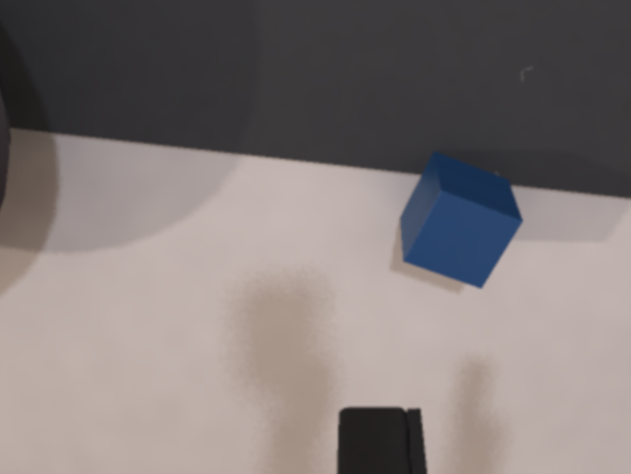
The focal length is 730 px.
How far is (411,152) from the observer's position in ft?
0.988

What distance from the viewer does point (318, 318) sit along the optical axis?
355 mm

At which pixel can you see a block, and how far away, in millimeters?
[458,221], 277 millimeters

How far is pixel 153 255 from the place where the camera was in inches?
13.42

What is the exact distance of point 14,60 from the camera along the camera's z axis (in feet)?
0.957

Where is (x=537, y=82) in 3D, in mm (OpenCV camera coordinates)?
(88, -61, 281)

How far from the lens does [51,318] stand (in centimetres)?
36.5

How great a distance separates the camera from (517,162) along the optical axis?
0.985 feet

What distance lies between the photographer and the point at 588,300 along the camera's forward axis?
33.9cm

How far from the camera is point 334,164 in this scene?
1.006 ft
